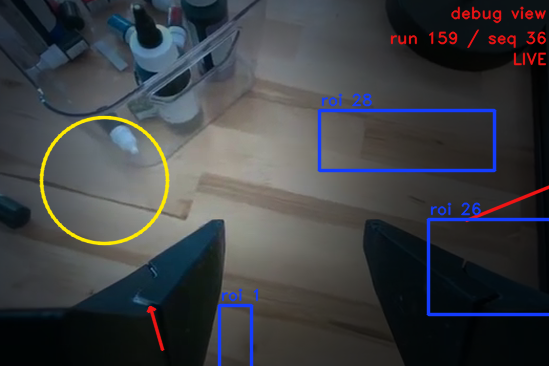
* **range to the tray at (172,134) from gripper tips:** 22 cm
